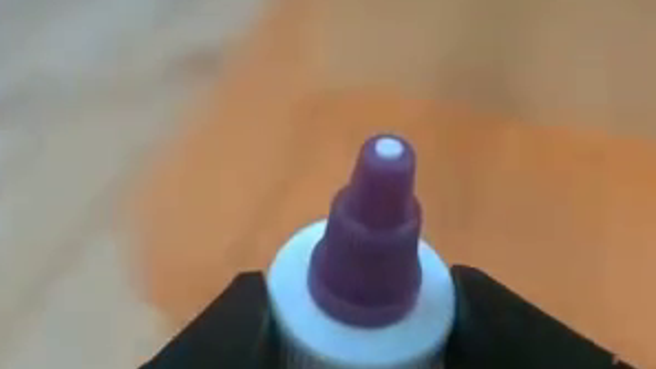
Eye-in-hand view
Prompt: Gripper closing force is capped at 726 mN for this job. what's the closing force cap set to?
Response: The closing force is capped at 726 mN.

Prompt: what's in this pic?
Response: A wrist-camera view of a bottle with a purple nozzle and white collar between two black gripper fingers, with a blurred orange patch on a pale surface behind it.

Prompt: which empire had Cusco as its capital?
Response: The Inca Empire

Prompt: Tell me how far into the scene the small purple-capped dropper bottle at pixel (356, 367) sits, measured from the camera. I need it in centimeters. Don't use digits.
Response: Nine centimetres

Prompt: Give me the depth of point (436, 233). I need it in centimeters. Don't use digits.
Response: Twenty-seven centimetres

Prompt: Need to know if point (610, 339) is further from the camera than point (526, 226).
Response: No

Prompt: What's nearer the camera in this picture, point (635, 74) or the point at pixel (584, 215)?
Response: The point at pixel (584, 215)

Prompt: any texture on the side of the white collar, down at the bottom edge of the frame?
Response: Yes, it has fine vertical ridges.

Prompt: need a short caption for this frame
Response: A purple-tipped bottle between dark gripper fingers, above a blurry orange area.

